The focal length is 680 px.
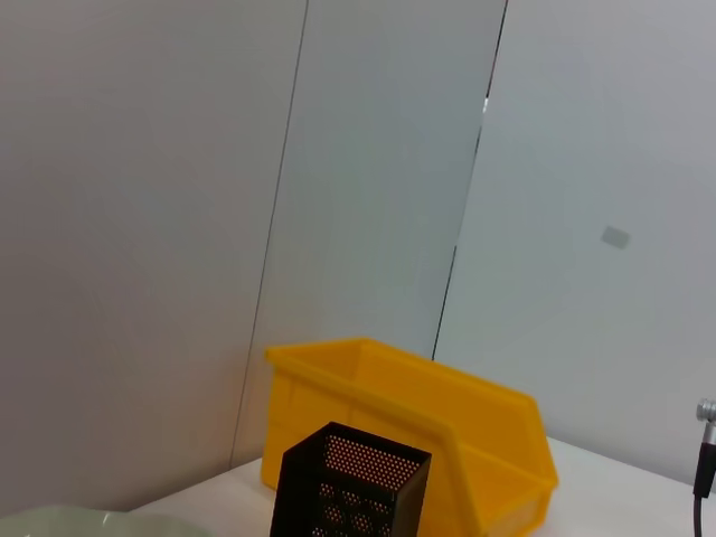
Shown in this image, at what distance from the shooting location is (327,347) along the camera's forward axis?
2.051 feet

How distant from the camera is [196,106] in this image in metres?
0.494

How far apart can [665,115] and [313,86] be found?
1.526ft

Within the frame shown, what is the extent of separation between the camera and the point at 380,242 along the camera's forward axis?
30.26 inches

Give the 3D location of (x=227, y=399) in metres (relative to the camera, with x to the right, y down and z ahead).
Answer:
(-0.107, 0.112, 0.594)

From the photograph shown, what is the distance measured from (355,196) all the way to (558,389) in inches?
15.72

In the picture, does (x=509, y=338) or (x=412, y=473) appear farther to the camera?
(x=509, y=338)

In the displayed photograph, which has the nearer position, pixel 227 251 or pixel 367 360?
pixel 227 251

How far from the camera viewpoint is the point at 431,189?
850 mm

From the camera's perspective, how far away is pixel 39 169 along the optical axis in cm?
40.0

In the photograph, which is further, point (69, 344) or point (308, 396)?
point (308, 396)

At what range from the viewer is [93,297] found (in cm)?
45.1

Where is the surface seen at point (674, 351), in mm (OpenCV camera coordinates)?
(388, 97, 826)

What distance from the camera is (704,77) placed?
80.7cm

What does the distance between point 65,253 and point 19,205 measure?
4.3 centimetres

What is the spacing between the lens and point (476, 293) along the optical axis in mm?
940

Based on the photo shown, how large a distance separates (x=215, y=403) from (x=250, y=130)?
23.1 centimetres

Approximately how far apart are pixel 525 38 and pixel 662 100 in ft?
0.631

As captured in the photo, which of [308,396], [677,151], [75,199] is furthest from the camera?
[677,151]

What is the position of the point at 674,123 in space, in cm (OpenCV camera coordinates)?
(38.6, -17.6, 82.2)

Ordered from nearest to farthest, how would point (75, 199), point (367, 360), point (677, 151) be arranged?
point (75, 199), point (367, 360), point (677, 151)

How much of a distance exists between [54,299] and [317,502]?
204 millimetres

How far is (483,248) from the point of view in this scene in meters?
0.933
